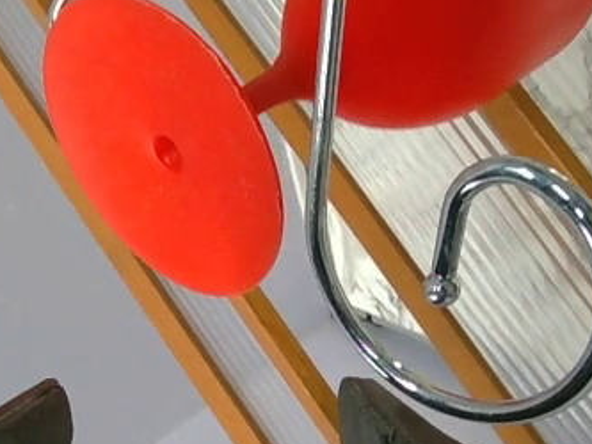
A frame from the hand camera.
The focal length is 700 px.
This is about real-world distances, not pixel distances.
spatial distance the spot at (9, 434) to the spot at (502, 126) = 26cm
more distant: the spot at (9, 434) or the spot at (502, 126) = The spot at (502, 126)
depth to the spot at (304, 112) = 43cm
direct distance the spot at (0, 54)–the spot at (150, 63) = 25cm
the spot at (486, 290) → the spot at (304, 112) length = 25cm
the spot at (134, 402) camera depth = 65cm
the spot at (0, 54) depth estimate = 36cm
